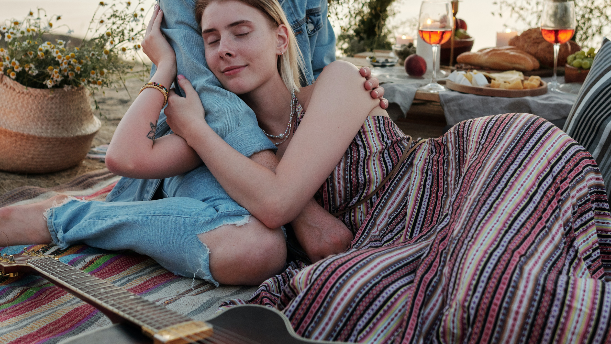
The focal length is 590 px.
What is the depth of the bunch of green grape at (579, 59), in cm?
281.8
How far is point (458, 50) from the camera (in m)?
3.346
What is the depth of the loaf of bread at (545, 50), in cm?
312.3
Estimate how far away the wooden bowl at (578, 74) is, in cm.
278.7
